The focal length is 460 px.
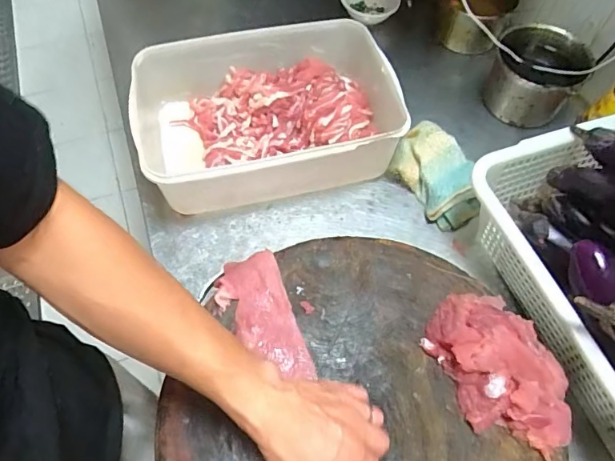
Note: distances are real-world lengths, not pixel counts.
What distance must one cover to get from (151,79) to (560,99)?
0.682 metres

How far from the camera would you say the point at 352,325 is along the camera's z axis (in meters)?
0.523

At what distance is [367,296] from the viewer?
542 millimetres

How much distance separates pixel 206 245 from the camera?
676mm

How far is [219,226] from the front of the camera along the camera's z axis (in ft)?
2.274

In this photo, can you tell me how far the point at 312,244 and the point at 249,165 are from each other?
0.441 ft

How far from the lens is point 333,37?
72.2 cm

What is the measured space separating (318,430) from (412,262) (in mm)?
257

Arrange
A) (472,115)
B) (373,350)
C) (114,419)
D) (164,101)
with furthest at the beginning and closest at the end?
(472,115) > (164,101) > (373,350) > (114,419)

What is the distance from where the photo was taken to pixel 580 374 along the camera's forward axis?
1.753 ft

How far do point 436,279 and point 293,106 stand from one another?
1.189 feet

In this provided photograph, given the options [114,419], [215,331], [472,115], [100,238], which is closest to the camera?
[100,238]

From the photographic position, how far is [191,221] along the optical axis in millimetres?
694

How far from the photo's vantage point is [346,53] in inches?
29.32

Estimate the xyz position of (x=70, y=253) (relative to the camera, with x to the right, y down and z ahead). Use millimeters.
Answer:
(-173, 17, 331)

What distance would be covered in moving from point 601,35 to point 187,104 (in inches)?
28.99

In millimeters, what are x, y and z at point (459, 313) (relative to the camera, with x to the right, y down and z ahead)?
(168, 92, 503)

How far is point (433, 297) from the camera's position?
0.549 metres

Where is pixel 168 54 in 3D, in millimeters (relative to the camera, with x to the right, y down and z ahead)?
(-223, -284, 732)

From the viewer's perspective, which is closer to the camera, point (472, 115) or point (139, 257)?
point (139, 257)

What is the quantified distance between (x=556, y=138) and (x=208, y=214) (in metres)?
0.506

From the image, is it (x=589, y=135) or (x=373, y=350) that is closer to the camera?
(x=373, y=350)
